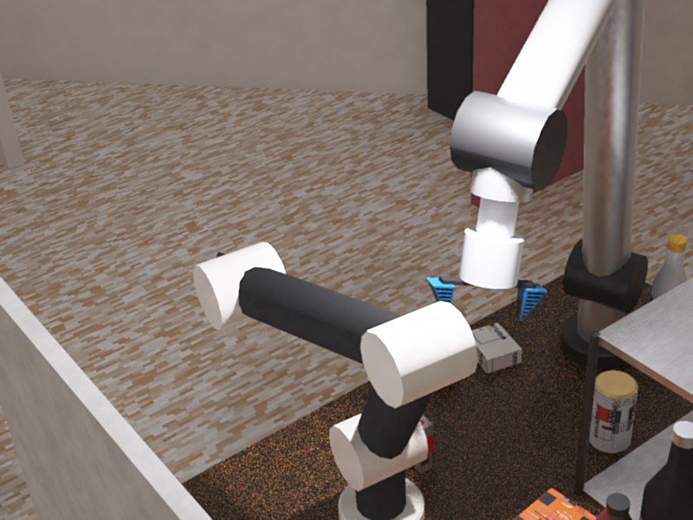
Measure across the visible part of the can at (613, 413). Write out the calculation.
Actual size ≈ 13.3 cm
Endpoints: (609, 452), (618, 371)
Size in pixels = √((618 - 609)² + (452 - 371)²) = 81 px
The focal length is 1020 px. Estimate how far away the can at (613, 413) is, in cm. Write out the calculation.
Depth = focal length · actual size / size in pixels = 1020 · 13.3 / 81 = 167.5 cm
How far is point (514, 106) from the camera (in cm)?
124.1
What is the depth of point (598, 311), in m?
1.753
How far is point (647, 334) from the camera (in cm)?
137.6
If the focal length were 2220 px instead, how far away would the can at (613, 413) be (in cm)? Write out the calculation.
Depth = focal length · actual size / size in pixels = 2220 · 13.3 / 81 = 364.5 cm
